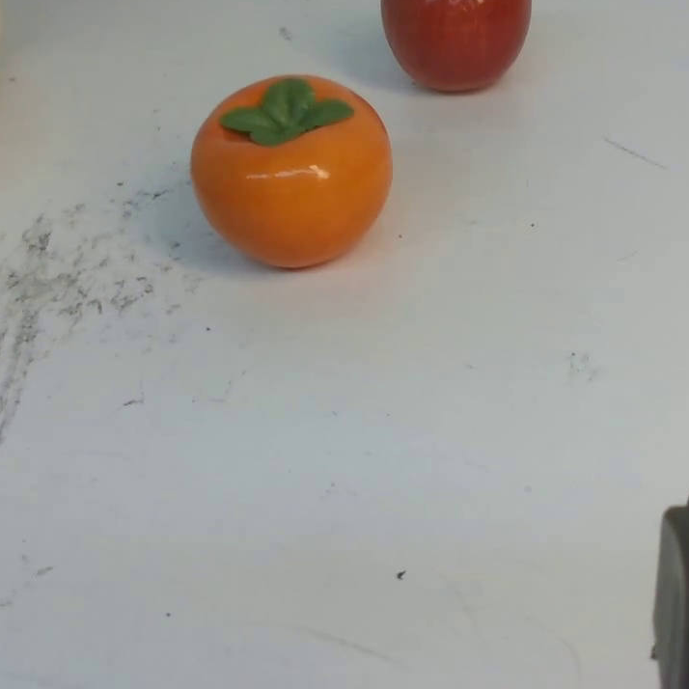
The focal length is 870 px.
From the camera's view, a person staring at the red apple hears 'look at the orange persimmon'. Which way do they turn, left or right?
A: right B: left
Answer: B
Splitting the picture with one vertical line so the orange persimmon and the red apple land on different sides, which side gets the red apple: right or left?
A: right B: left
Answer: A
